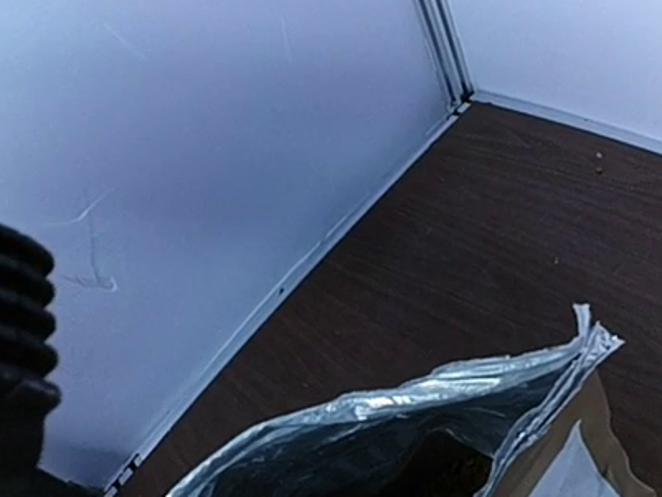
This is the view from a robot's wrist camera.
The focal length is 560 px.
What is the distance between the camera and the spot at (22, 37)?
About 0.407 meters.
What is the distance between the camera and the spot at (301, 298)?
About 0.614 meters.
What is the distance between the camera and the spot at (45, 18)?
About 0.414 meters.
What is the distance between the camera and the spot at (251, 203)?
About 0.628 meters.
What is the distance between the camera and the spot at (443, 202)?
About 0.621 meters.
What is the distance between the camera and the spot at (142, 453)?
About 0.574 meters.
